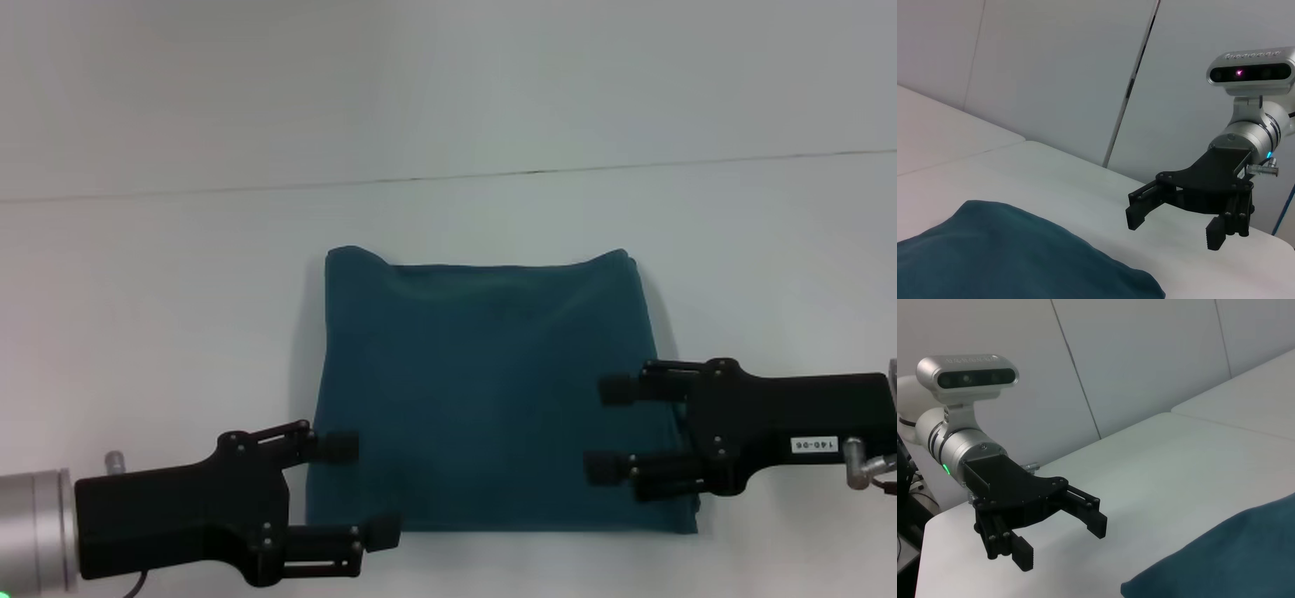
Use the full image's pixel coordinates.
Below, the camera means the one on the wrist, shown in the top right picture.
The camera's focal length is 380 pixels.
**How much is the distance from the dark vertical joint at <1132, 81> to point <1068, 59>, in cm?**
14.8 cm.

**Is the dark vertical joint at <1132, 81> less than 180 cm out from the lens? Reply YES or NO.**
YES.

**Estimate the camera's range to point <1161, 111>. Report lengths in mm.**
772 mm.

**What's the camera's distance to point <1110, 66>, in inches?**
30.9 in.

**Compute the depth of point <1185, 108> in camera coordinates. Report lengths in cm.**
75.7 cm.

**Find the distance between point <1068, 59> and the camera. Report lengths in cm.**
81.1 cm.

